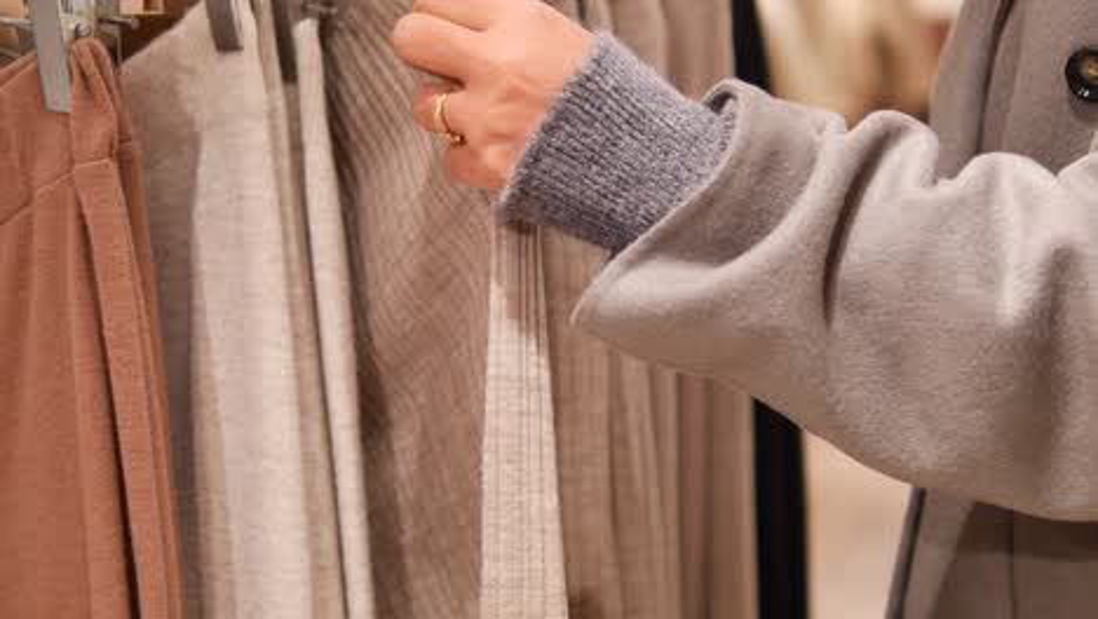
Query: Looking at this photo, is pixel (263, 298) or the grey knit sweater cuff at (615, 153) farther from where the picture was taken?
Result: Pixel (263, 298)
Query: I want the depth gap: how far behind pixel (845, 331) is pixel (381, 463)? No need to be exact.
Result: 11 inches
Query: Tell me the distance from the viewpoint to pixel (667, 184). No need to be exact.
Result: 30 inches
Query: How far does pixel (667, 184) sit from the grey knit sweater cuff at (615, 153)? No need to be exact.
Result: 1 inch
